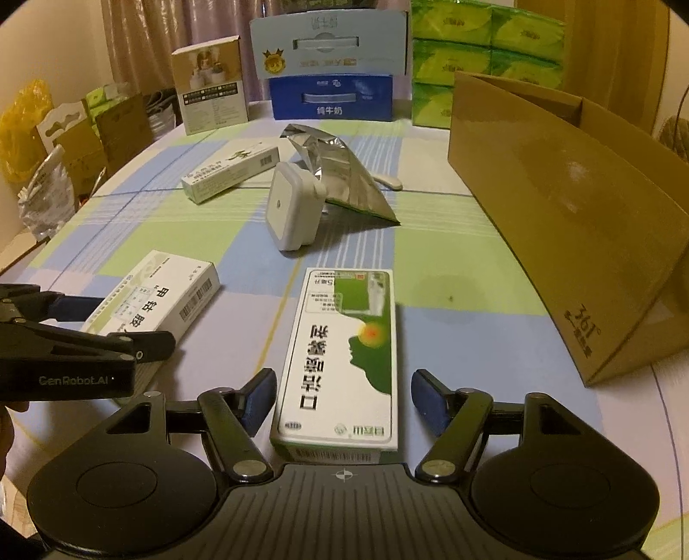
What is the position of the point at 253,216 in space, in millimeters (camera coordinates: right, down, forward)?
(-90, -83, 309)

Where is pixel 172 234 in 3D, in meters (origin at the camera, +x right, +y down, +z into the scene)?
(-0.177, -0.066, 0.297)

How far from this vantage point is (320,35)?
40.3cm

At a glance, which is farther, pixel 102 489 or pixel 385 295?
pixel 385 295

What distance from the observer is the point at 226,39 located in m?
0.430

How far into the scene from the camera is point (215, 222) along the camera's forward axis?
30.6 centimetres

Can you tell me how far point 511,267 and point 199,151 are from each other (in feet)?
1.597

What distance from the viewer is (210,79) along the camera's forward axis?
0.458 metres

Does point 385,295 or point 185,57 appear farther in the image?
point 185,57

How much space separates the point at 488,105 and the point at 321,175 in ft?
0.565

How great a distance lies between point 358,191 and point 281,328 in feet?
0.466

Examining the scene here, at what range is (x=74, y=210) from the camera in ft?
2.693

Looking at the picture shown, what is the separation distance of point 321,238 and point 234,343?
4.78 inches

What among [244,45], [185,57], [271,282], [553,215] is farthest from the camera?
[244,45]

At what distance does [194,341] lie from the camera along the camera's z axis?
0.201 metres

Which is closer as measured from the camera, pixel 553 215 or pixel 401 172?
pixel 553 215

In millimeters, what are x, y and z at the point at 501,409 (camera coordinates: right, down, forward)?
(47, 33, 85)

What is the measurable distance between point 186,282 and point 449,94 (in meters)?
0.485

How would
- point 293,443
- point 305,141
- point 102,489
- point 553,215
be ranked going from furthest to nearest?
point 305,141
point 553,215
point 293,443
point 102,489

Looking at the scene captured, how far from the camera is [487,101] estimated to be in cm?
23.9

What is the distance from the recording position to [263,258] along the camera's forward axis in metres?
0.259

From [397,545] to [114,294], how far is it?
24.1cm

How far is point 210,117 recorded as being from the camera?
0.514m
